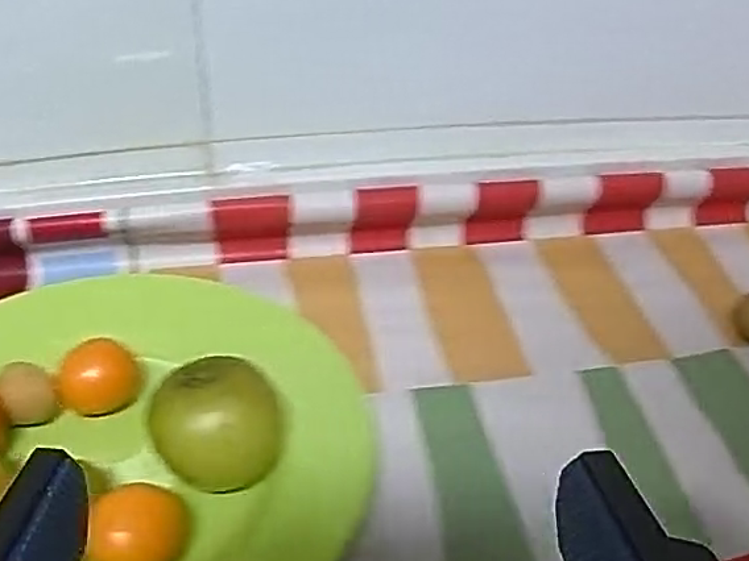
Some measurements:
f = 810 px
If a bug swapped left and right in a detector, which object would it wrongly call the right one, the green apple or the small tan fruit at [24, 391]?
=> The small tan fruit.
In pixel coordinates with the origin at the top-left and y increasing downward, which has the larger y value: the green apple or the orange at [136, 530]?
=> The orange.
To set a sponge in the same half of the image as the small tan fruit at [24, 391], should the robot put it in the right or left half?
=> Left.
